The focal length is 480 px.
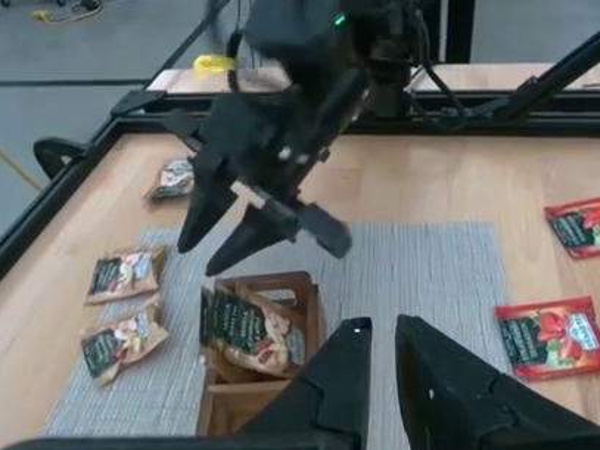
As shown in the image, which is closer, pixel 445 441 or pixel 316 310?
pixel 445 441

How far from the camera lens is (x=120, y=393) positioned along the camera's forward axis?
0.382m

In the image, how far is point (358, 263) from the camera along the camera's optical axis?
0.442 metres

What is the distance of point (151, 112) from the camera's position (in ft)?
2.245

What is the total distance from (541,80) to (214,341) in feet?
1.426

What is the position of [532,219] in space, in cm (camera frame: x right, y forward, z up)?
(22.5, 44.6, 0.6)

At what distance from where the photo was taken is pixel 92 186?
1.976 ft

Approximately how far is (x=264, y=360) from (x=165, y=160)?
1.200 ft

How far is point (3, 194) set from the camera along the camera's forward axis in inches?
88.43

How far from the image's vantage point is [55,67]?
322.8cm

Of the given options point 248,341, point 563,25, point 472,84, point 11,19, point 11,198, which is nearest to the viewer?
point 248,341

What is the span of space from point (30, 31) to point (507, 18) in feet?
11.226

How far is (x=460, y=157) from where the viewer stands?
1.745ft

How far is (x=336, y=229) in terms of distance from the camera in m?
0.340

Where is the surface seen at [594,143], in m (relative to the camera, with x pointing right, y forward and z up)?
(0.328, 0.511, 0.090)

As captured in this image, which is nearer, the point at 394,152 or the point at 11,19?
the point at 394,152

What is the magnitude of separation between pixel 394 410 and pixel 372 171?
281 mm

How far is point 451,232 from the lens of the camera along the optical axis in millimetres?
450

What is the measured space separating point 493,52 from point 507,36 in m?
0.211

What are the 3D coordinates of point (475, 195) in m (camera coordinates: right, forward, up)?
(0.181, 0.482, 0.030)

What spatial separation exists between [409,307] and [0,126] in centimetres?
297.2

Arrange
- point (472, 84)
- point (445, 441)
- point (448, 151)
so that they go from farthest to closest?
point (472, 84) → point (448, 151) → point (445, 441)

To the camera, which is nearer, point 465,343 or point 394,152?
point 465,343
